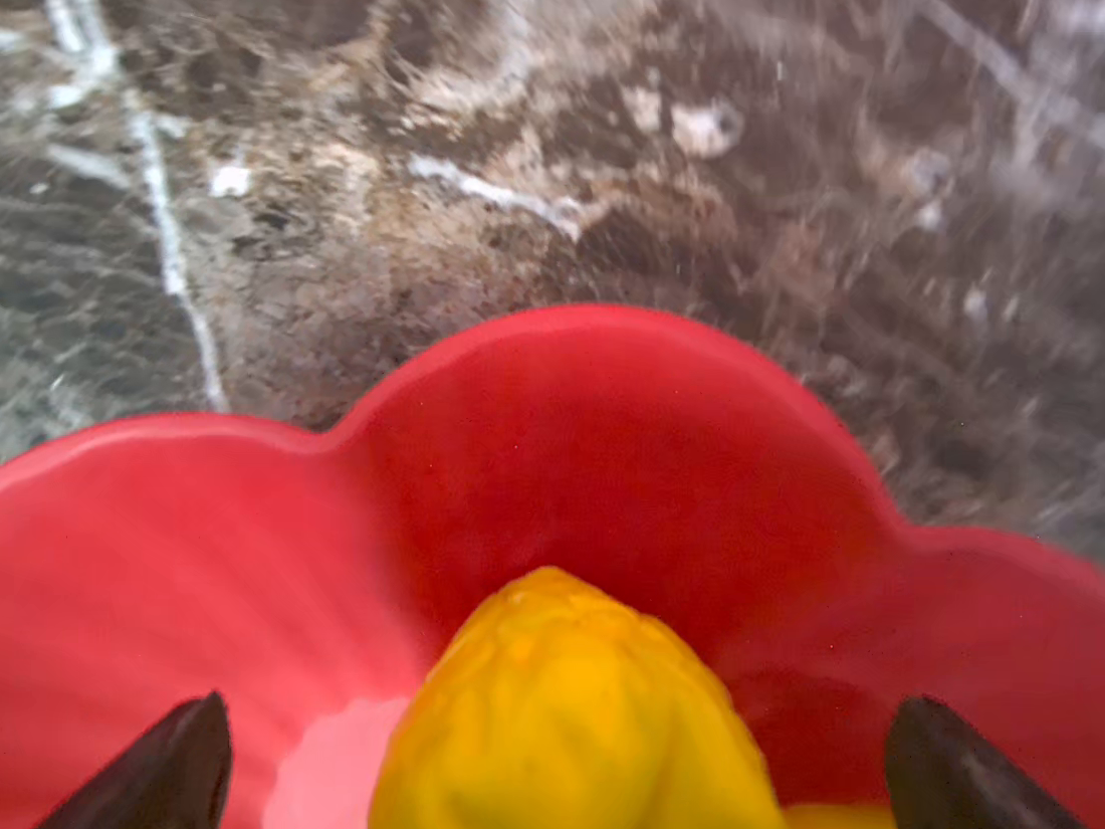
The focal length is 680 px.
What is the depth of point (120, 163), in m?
0.15
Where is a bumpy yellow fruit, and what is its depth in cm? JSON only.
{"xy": [571, 788], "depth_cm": 8.2}
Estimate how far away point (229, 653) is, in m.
0.13
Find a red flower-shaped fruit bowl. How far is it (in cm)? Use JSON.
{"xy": [189, 553], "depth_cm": 11.3}
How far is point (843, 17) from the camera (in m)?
0.17
